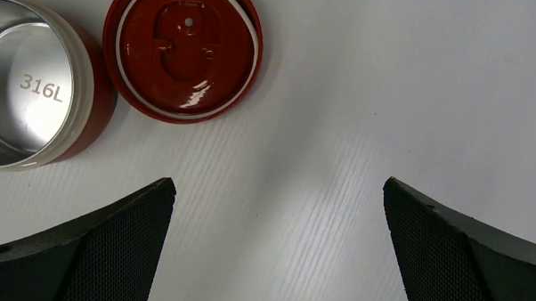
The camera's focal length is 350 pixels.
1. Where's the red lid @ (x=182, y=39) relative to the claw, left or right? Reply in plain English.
Hmm, left.
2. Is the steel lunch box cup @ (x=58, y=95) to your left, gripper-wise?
Yes.
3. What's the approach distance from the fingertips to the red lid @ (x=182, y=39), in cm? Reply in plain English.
14.3 centimeters.
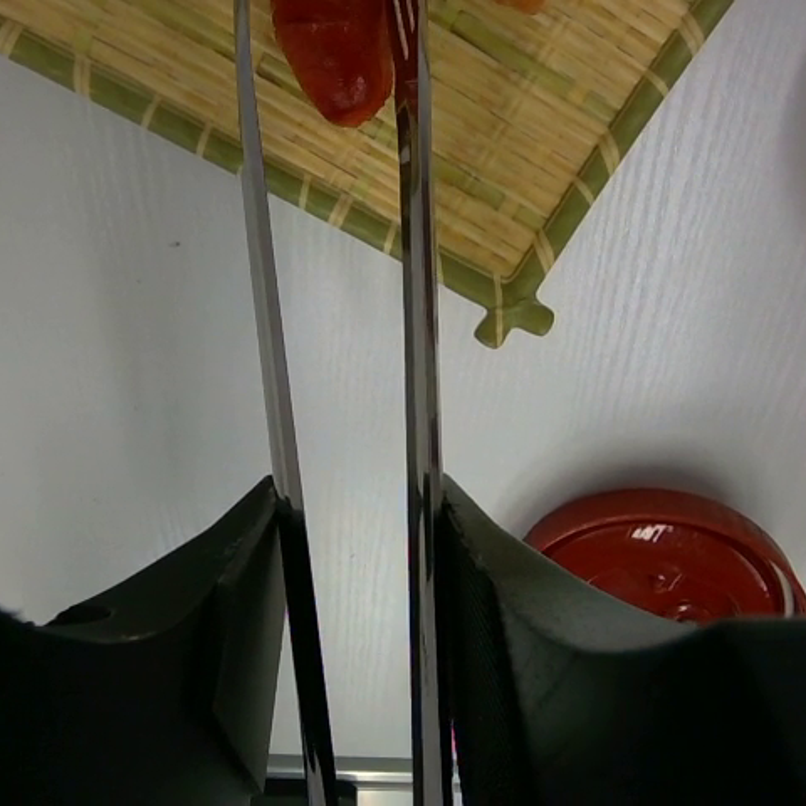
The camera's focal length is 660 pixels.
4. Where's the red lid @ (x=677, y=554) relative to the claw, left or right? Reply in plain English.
Hmm, right.
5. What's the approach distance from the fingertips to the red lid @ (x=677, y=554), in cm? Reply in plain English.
4.0 centimeters.
